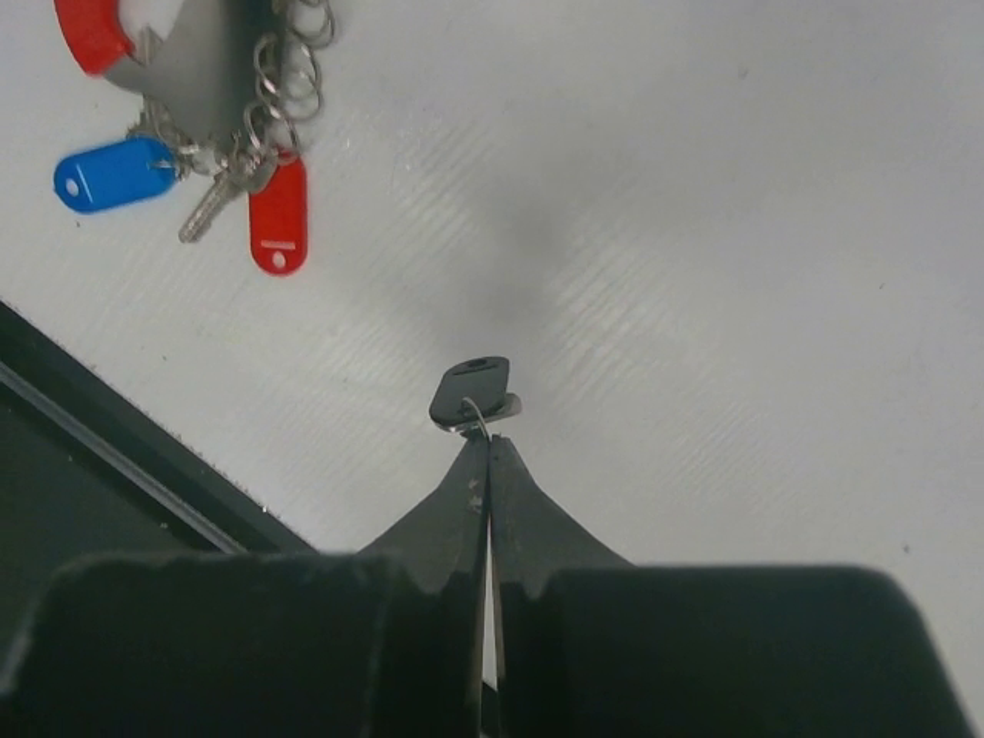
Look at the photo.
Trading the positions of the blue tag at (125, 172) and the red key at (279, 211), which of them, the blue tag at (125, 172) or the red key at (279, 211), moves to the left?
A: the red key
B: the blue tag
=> A
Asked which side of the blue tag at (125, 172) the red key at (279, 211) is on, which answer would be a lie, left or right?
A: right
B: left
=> B
